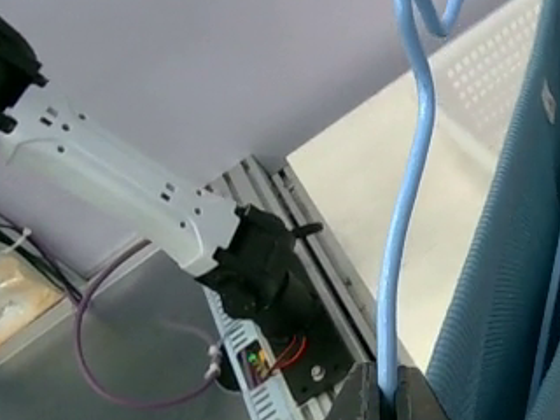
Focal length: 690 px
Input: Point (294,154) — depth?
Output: Approximately 92.0 cm.
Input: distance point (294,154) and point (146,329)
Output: The distance is about 29.0 cm.
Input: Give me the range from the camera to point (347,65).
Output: It's 94.0 cm away.
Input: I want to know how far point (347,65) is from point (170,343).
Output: It's about 42.9 cm.
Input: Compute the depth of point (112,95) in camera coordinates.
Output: Approximately 87.6 cm.
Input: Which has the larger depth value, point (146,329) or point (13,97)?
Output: Probably point (146,329).
